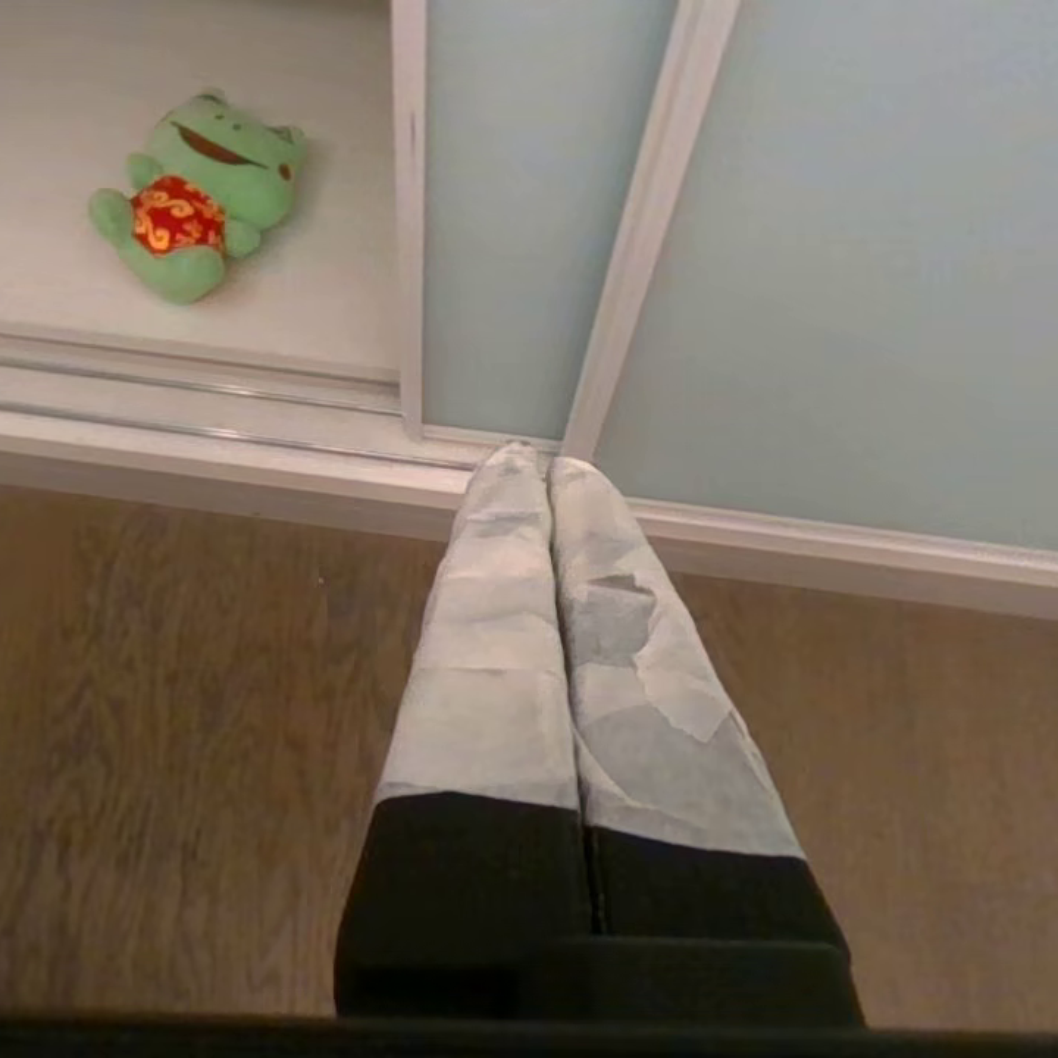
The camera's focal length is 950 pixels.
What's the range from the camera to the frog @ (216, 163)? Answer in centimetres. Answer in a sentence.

The distance between the lens and the frog @ (216, 163) is 76.1 cm.

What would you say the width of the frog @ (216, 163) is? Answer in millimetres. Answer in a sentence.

The span of the frog @ (216, 163) from edge to edge is 165 mm.

